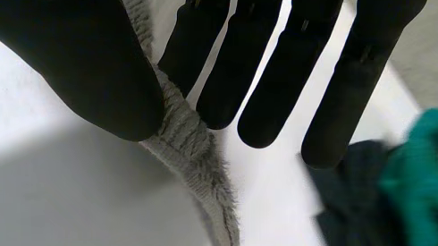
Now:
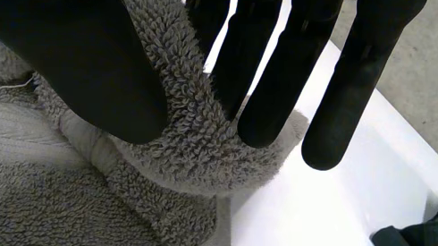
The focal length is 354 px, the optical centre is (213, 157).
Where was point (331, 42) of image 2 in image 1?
out of view
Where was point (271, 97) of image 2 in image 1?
on the gripper
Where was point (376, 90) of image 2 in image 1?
hidden
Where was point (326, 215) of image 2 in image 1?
hidden
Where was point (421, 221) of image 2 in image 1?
hidden
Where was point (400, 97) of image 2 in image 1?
hidden
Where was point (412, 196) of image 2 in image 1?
[366, 131]
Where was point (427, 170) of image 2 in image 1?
[396, 113]
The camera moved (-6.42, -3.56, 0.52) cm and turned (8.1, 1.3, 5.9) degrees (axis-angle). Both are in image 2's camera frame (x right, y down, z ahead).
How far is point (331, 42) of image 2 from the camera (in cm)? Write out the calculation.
In image 1: out of view, so can't triangulate
Depth by eye ≈ 62.6 cm
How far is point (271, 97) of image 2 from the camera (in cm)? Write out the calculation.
In image 1: it moves with the camera, so can't triangulate
Depth by eye ≈ 13.0 cm
